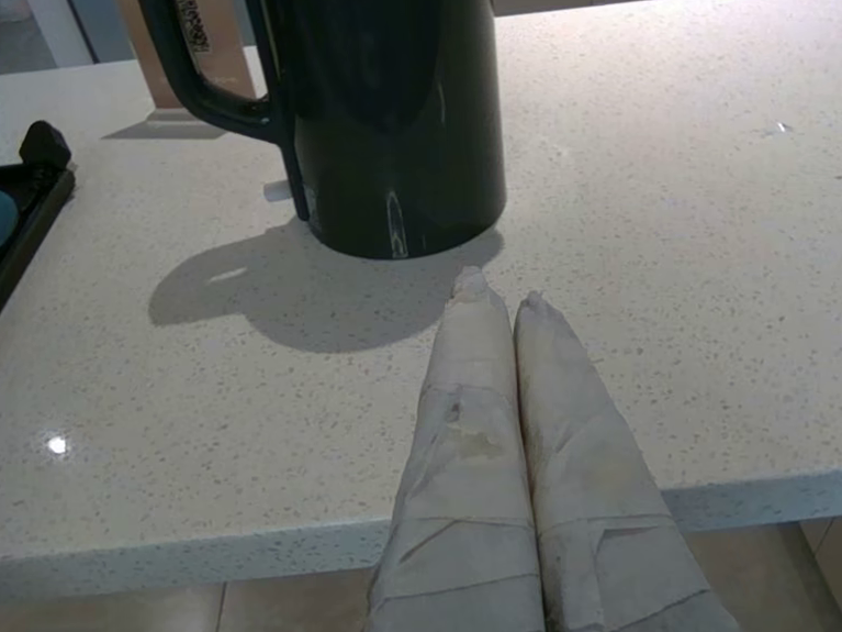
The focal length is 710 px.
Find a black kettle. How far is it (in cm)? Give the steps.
Location: (374, 103)
Edges: (193, 115), (501, 115)
Size in the image = 501 - 193 = 308 px
Real size ≈ 18.1 cm
Distance from the camera = focal length × real size / size in the image = 710 × 18.1 / 308 = 41.7 cm
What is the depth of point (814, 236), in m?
0.43
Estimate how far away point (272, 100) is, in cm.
41.3
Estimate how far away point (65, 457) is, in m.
0.35
